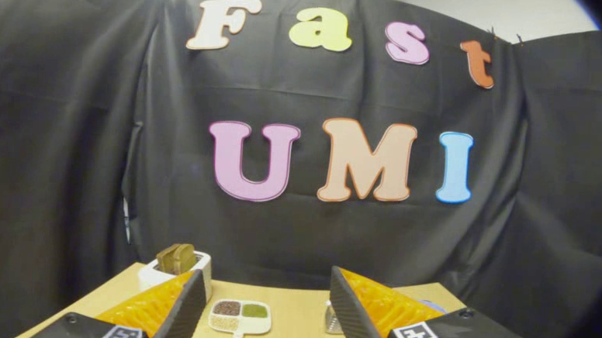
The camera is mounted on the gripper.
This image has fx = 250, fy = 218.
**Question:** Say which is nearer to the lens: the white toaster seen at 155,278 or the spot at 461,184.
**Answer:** The white toaster seen at 155,278.

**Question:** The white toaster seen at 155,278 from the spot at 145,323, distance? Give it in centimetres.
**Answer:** 48.1 cm.

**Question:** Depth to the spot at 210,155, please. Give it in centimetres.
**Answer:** 83.9 cm.

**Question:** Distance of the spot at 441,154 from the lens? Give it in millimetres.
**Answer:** 858 mm.

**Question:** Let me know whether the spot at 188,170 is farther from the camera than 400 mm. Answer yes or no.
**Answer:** Yes.

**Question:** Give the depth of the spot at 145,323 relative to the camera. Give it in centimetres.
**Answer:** 6.8 cm.

